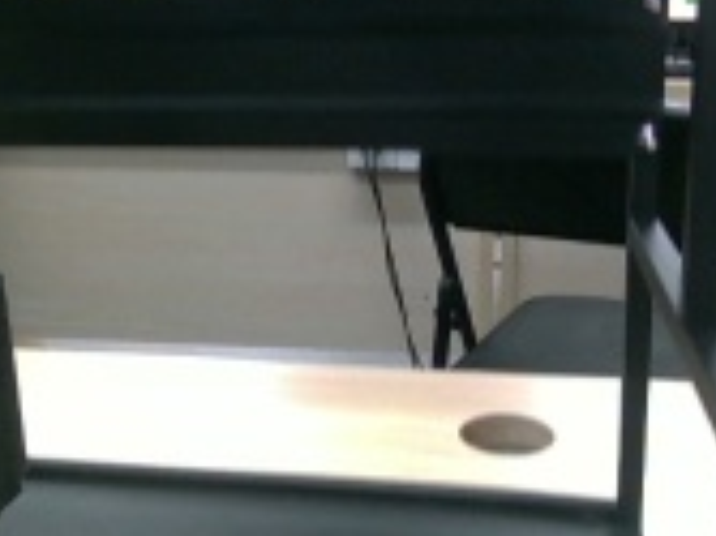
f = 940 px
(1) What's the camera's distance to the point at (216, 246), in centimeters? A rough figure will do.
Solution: Approximately 171 cm.
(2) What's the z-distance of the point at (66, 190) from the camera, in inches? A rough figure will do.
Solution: 68 in or so.
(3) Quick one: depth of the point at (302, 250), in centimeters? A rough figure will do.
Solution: 168 cm.
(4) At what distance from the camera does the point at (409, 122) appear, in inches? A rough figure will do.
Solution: The camera is 13 in from the point at (409, 122).
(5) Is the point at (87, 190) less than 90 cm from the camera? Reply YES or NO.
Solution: NO.
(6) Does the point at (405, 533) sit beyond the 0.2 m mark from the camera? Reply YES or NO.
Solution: YES.
